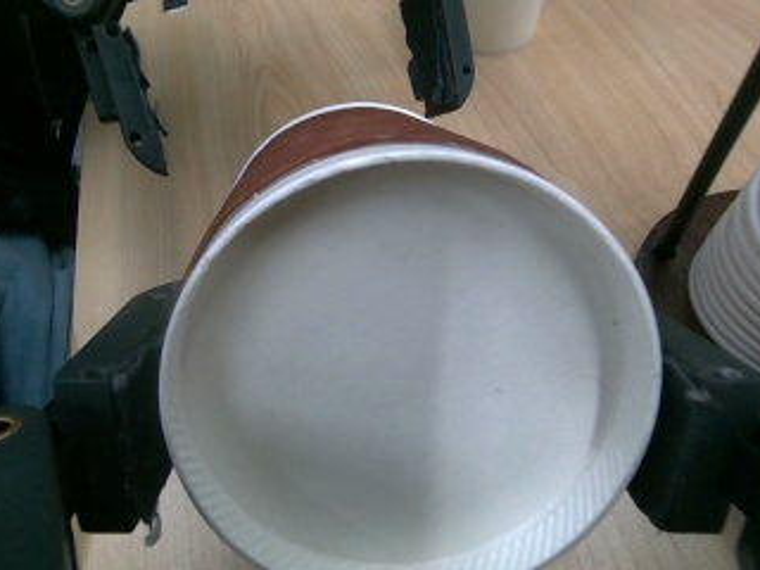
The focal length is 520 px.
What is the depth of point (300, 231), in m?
0.066
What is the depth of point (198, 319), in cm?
6.9
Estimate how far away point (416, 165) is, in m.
0.062
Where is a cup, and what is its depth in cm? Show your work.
Location: (409, 357)
Opposite edges: (165, 336), (656, 336)
Size in pixels = 656 − 165 = 491 px
Actual size ≈ 6.5 cm
Depth = focal length × actual size ÷ size in pixels = 520 × 6.5 ÷ 491 = 6.9 cm
